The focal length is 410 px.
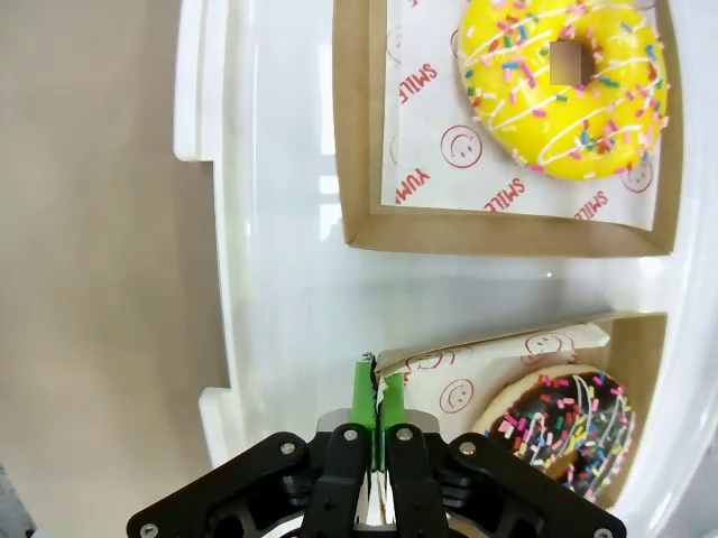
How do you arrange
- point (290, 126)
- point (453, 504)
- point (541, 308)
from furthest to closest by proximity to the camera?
point (541, 308) > point (290, 126) > point (453, 504)

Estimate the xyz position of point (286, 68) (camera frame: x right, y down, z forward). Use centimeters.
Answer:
(-3.0, -8.4, 14.8)

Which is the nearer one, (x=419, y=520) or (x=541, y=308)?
(x=419, y=520)

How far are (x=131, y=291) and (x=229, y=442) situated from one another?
8.8 centimetres

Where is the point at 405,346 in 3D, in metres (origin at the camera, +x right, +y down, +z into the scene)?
(0.021, 0.031, 0.182)

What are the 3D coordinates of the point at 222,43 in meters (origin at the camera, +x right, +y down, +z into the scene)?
(-0.052, -0.089, 0.131)

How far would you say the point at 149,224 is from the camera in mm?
172

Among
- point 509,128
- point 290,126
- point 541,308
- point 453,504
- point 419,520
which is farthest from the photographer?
point 541,308

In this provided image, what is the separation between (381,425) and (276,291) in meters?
0.082

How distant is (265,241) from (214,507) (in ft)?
0.365

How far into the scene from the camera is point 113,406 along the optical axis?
0.656 ft

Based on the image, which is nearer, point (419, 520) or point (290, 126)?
point (419, 520)

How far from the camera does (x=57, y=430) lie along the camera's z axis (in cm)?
20.8

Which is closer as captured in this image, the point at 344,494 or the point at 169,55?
the point at 344,494

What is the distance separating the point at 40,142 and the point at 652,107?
286 millimetres

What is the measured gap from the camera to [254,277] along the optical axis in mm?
169

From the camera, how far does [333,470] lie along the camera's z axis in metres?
0.090

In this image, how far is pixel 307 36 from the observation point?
0.144 meters

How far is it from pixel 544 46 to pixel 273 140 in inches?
4.36

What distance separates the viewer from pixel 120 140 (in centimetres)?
16.1

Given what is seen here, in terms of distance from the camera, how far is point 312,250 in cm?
16.9

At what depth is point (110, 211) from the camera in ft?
0.558

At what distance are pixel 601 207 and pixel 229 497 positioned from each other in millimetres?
181
